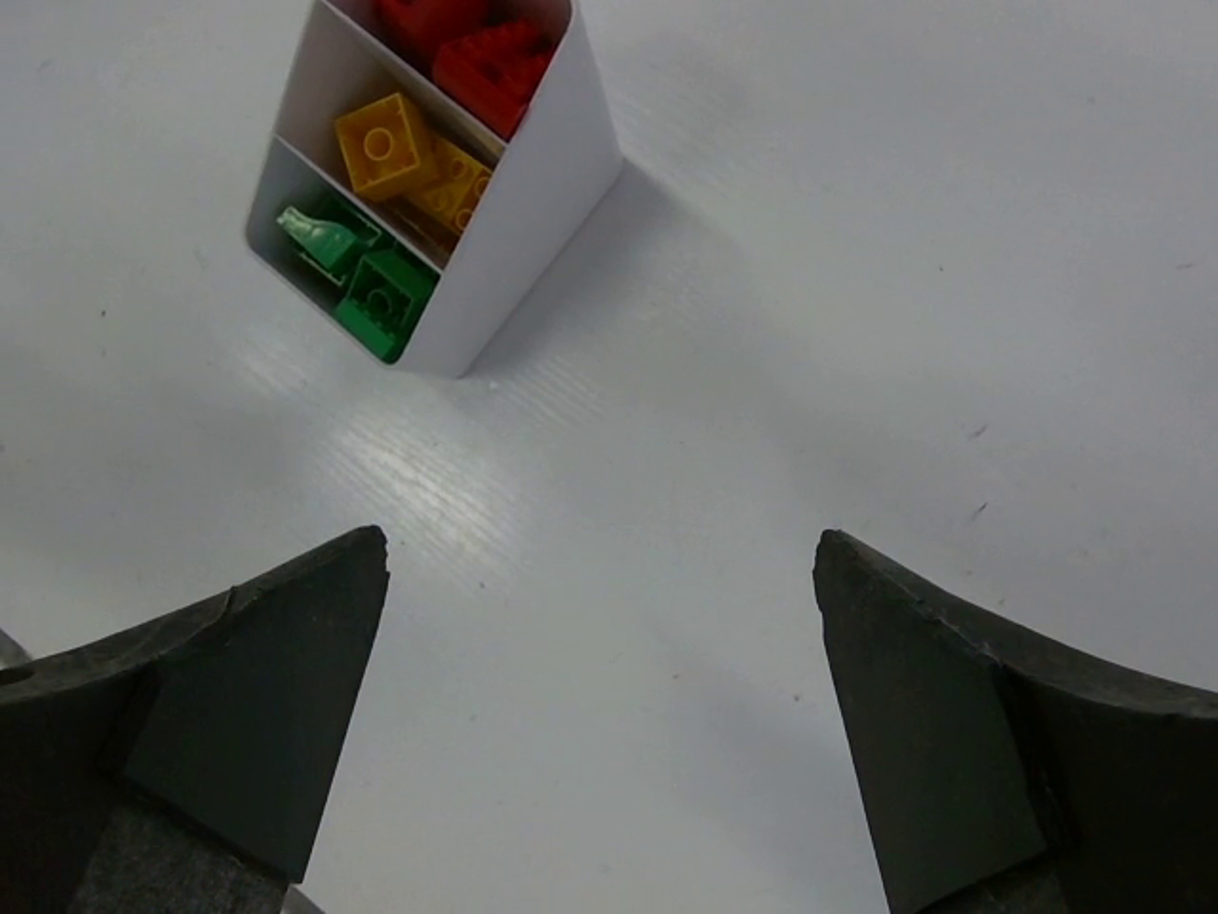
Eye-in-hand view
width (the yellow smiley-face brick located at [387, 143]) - 0.037 m
